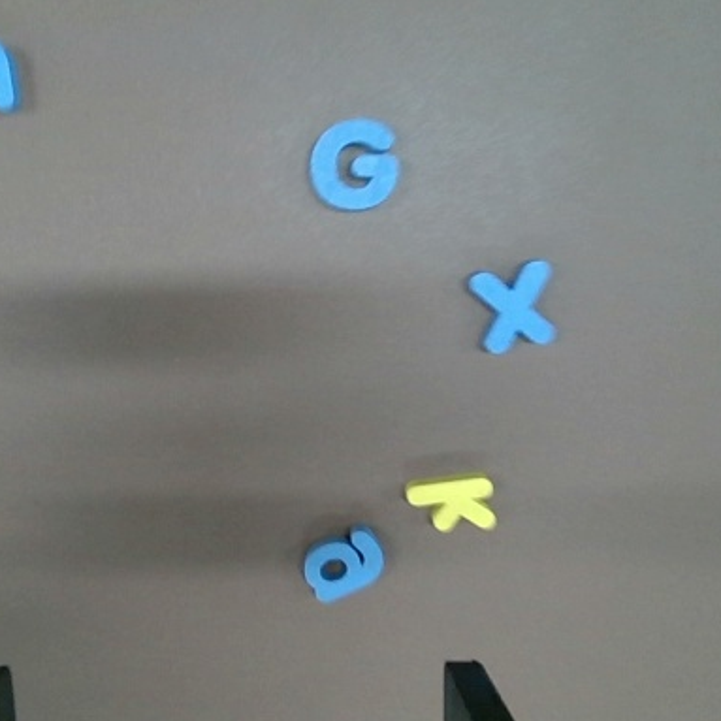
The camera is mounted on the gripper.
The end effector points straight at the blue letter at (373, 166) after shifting 4.6 centimeters right and 13.5 centimeters up.
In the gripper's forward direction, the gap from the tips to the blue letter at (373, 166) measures 11.5 centimeters.
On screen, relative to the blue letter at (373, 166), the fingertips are lower.
